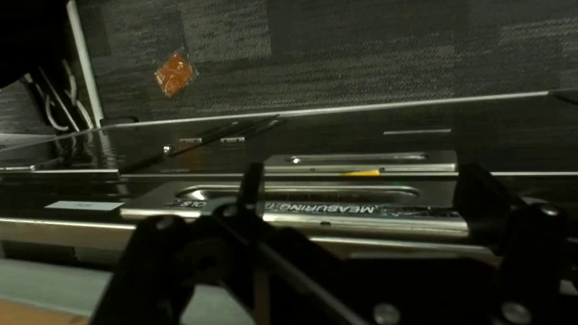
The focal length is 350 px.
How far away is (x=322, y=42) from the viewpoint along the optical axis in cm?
103.0

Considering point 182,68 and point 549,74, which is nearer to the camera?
point 549,74

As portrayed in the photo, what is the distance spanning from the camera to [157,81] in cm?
126.7

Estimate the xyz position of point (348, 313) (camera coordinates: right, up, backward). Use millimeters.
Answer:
(12, -30, -70)

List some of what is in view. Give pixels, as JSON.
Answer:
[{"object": "handle", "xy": [321, 209]}]

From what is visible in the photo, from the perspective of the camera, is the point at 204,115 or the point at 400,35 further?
the point at 204,115

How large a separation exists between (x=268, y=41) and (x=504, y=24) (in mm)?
637

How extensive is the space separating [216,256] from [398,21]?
97.6 cm

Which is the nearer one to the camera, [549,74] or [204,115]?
[549,74]

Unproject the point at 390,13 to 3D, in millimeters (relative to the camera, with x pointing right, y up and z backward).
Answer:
(273, 403, -945)

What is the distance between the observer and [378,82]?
1.003 metres

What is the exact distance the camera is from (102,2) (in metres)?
1.269

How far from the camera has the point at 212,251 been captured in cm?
11.4

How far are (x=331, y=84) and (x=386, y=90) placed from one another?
162mm

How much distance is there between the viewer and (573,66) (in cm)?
83.0

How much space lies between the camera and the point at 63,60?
135.1 cm

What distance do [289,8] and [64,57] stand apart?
2.966 ft

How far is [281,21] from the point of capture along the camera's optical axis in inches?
41.58
